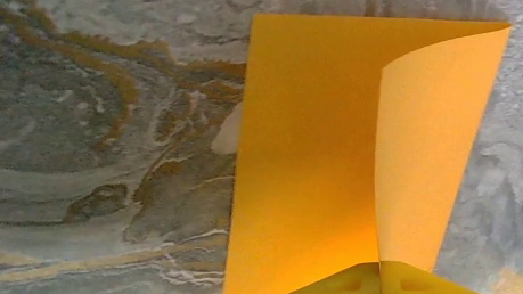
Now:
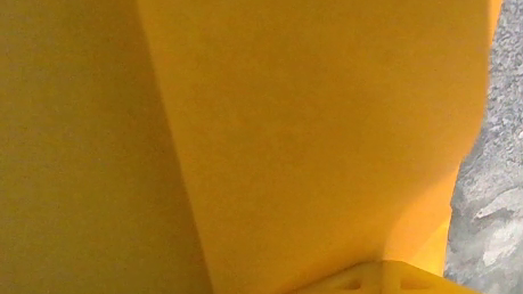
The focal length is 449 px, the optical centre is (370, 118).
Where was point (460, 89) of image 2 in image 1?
[495, 61]
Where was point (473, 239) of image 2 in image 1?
[475, 170]
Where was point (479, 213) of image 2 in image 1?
[483, 151]
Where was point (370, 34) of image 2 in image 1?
[469, 17]
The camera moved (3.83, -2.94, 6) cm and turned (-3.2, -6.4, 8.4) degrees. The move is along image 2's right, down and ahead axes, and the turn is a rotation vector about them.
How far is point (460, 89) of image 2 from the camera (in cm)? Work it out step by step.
In image 1: (495, 61)
Lens distortion: small
With the camera's turn undone = (495, 61) rotated by (3.2, 6.4, -8.4) degrees = (540, 10)
Parallax in x = 540 - 460 = 80 px
Pixels from centre = 540 - 370 = 170 px
Depth = (focal length * move right - pixels from centre * move ahead) / parallax = (449 * 3.83 - 170 * 6) / 80 = (1719.67 - 1020) / 80 = 699.67 / 80 = 8.7 cm
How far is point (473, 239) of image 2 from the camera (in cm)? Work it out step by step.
In image 1: (475, 170)
Lens distortion: small
With the camera's turn undone = (475, 170) rotated by (3.2, 6.4, -8.4) degrees = (534, 126)
Parallax in y = 126 - 239 = -113 px
Pixels from centre = 126 - 118 = 8 px
Depth = (focal length * move down - pixels from centre * move ahead) / parallax = (449 * (-2.94) - 8 * 6) / (-113) = (-1320.06 - 48) / (-113) = -1368.06 / (-113) = 12.1 cm
